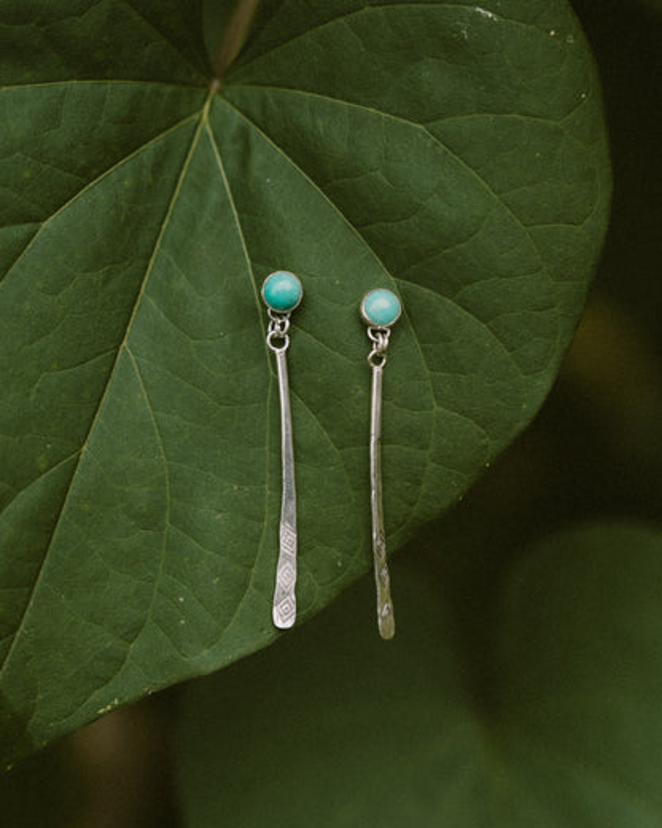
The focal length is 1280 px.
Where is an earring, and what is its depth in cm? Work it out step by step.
Pixel: (279, 344)
Opposite edges: (282, 271), (285, 628)
Size in the image = √((285 − 282)² + (628 − 271)²) = 357 px
Actual size ≈ 5.4 cm
Depth = focal length × actual size ÷ size in the image = 1280 × 5.4 ÷ 357 = 19.4 cm
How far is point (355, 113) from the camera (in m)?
0.198
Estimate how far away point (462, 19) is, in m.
0.194
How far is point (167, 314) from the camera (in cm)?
19.7
